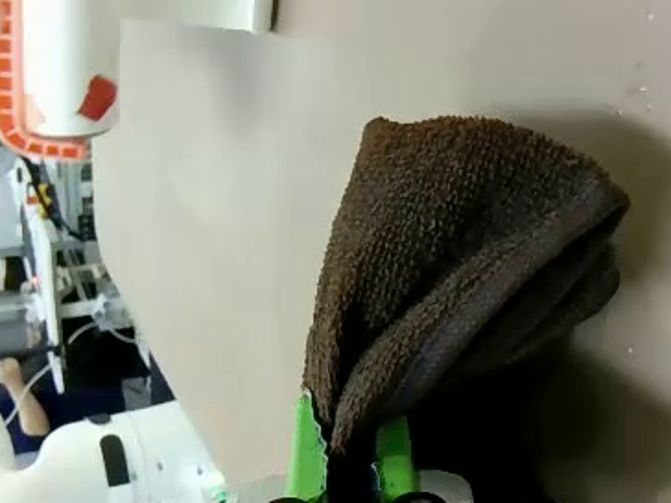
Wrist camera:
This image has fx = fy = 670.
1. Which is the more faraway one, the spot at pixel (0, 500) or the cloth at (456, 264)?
spot at pixel (0, 500)
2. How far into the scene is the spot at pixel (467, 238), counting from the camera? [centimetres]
11.9
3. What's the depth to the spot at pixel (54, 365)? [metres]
2.107
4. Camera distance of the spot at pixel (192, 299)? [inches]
18.7
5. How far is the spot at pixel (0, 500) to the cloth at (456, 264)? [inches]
23.9
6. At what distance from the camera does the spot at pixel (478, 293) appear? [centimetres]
11.4
